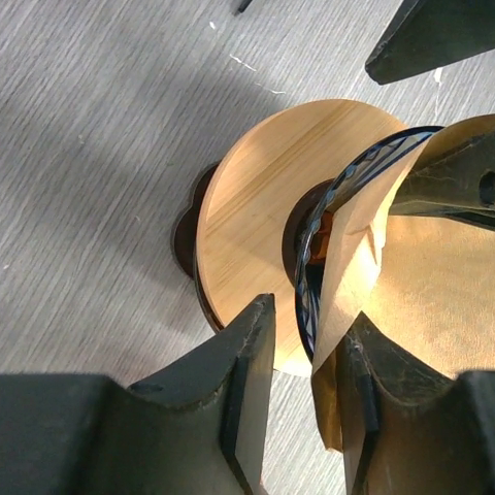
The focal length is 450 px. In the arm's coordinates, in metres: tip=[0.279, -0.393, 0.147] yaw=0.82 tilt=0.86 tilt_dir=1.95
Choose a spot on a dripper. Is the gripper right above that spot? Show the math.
Dripper: at (250, 207)
Going straight down, the gripper lands at: (302, 303)
Gap right in the image ≈ -0.007 m
Gap up in the image ≈ 0.031 m
Image right, in the arm's axes = (cos(yaw), sin(yaw)) = (cos(0.82), sin(0.82)) = (0.682, 0.731)
Image up, in the arm's axes = (-sin(yaw), cos(yaw)) = (-0.731, 0.682)
Move = gap right × image right + gap up × image up = -0.007 × (0.682, 0.731) + 0.031 × (-0.731, 0.682) = (-0.027, 0.016) m
New position = tip + move = (0.279, -0.393) + (-0.027, 0.016) = (0.252, -0.377) m
Distance to move = √((-0.027)² + 0.016²) = 0.031 m
Lined up (within 0.02 m)? 0.031 ≥ 0.02, so no
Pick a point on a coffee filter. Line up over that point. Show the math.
Coffee filter: at (482, 299)
Going straight down, the gripper lands at: (302, 303)
Gap right in the image ≈ 0.066 m
Gap up in the image ≈ -0.002 m
Image right, in the arm's axes = (cos(yaw), sin(yaw)) = (cos(0.82), sin(0.82)) = (0.682, 0.731)
Image up, in the arm's axes = (-sin(yaw), cos(yaw)) = (-0.731, 0.682)
Move = gap right × image right + gap up × image up = 0.066 × (0.682, 0.731) + (-0.002) × (-0.731, 0.682) = (0.046, 0.047) m
New position = tip + move = (0.279, -0.393) + (0.046, 0.047) = (0.325, -0.346) m
Distance to move = √(0.046² + 0.047²) = 0.066 m
Lined up before the move (within 0.02 m)? 0.066 ≥ 0.02, so no
